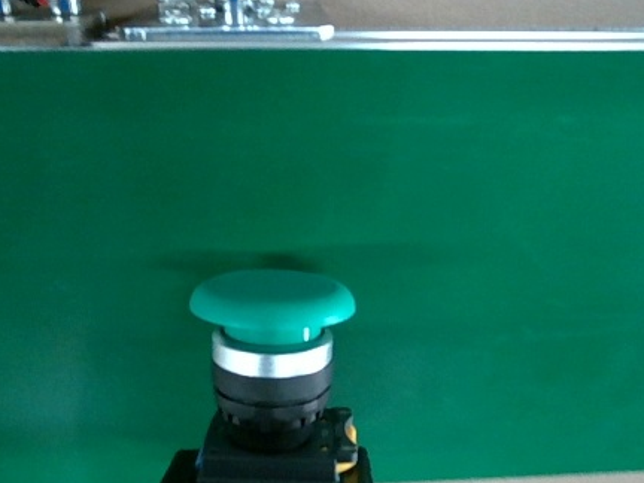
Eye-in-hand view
- measured depth of point 60,331 (cm): 16.4
- measured depth of point 128,394 (cm): 17.6
- measured depth of point 122,231 (cm): 15.0
- measured depth of point 504,272 (cm): 16.4
- measured depth of point 427,416 (cm): 18.7
- measured depth of point 419,461 (cm): 19.6
- estimated 3D distance, point 427,416 to point 122,231 (cm): 11.1
- sensor-to-point 492,266 distance (cm): 16.3
